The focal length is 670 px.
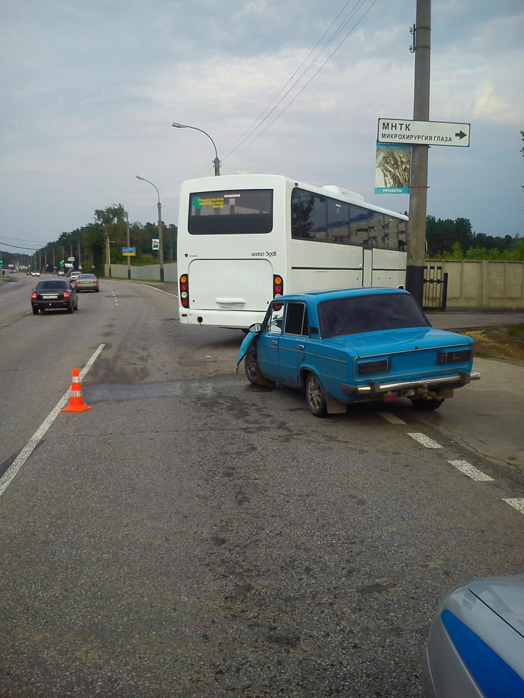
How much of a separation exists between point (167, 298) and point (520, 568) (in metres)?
37.3

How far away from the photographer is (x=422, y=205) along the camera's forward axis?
582 inches

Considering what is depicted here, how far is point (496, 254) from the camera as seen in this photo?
47875mm

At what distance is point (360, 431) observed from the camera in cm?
756

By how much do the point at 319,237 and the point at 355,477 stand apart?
34.7 ft

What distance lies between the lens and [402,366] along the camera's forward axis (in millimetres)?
7379

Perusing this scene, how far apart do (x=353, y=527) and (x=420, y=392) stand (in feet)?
10.3

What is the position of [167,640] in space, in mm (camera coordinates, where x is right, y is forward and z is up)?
(-463, 3270, -1430)

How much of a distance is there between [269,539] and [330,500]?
2.99ft

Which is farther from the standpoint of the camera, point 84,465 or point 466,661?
point 84,465

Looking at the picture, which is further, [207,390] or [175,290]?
[175,290]

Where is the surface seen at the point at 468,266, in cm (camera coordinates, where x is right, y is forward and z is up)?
(840, 2714, 337)

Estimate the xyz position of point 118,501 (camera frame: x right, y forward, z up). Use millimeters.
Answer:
(-1137, 5301, -1215)

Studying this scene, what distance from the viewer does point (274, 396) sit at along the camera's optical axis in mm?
9836

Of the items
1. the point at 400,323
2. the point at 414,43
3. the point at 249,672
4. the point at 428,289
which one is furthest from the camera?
the point at 428,289

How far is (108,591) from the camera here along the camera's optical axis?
12.5 ft

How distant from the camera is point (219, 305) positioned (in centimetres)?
1504

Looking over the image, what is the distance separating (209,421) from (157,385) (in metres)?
2.92

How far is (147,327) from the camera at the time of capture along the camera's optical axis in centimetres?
2142

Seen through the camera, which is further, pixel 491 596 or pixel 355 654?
pixel 355 654

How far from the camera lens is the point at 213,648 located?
126 inches

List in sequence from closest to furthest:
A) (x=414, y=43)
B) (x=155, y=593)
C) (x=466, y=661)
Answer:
1. (x=466, y=661)
2. (x=155, y=593)
3. (x=414, y=43)

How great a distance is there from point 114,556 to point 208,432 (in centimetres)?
342
